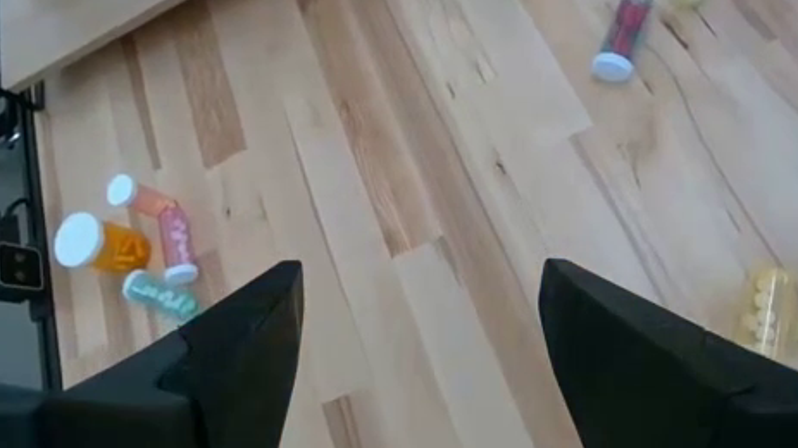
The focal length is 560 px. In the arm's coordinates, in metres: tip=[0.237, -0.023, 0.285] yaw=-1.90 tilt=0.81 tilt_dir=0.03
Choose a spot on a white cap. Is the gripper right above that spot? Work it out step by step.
White cap: at (80, 236)
Where the gripper would land: (542, 377)
Gap right in the picture ≈ -0.340 m
Gap up in the picture ≈ 0.109 m
Picture right, in the arm's axes = (cos(yaw), sin(yaw)) = (cos(-1.90), sin(-1.90)) = (-0.323, -0.946)
Picture up, in the arm's axes = (-sin(yaw), cos(yaw)) = (0.946, -0.323)
Move = gap right × picture right + gap up × picture up = -0.340 × (-0.323, -0.946) + 0.109 × (0.946, -0.323) = (0.213, 0.286) m
Target = tip + move = (0.237, -0.023) + (0.213, 0.286) = (0.450, 0.263) m
Length of the move = √(0.213² + 0.286²) = 0.357 m
Lined up (within 0.02 m)? 0.357 ≥ 0.02, so no
